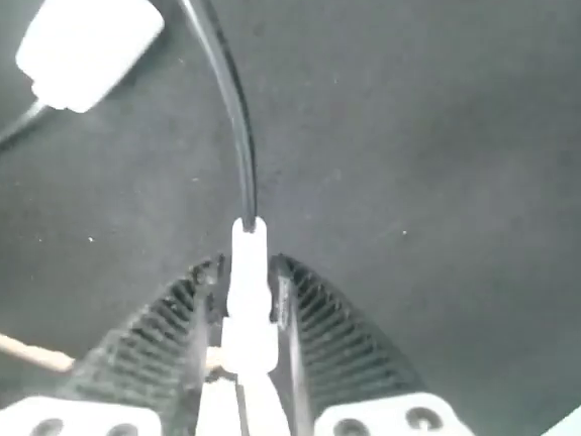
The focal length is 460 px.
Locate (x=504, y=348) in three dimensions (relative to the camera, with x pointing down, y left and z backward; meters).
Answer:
(0.070, -0.114, -0.251)

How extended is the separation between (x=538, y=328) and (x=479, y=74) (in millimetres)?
141

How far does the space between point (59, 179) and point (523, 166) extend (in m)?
0.20

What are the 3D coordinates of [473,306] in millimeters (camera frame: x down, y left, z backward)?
(45, -92, -237)

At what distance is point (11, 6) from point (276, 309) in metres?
0.15

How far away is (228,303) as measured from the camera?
0.410 ft

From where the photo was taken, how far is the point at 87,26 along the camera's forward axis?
15.9 cm

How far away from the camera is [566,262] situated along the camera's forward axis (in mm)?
223

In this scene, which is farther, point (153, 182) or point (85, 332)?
point (85, 332)

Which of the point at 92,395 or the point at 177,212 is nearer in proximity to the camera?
the point at 92,395

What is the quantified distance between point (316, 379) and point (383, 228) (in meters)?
0.14

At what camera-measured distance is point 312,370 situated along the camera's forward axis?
9.0cm

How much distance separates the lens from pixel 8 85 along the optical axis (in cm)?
18.6

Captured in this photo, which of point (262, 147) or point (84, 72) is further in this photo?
point (262, 147)

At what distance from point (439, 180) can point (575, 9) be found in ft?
0.26

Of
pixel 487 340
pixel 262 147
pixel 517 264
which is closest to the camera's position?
pixel 262 147

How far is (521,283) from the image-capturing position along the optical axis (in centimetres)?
23.0

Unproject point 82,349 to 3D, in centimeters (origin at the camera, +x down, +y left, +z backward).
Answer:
(7.5, 11.8, -26.1)

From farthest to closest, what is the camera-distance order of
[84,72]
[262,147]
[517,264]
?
1. [517,264]
2. [262,147]
3. [84,72]

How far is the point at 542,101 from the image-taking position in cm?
18.5

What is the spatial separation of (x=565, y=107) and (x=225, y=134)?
0.14m

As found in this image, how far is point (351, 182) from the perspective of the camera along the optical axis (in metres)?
0.20

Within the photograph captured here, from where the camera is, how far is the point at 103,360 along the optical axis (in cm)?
8.9
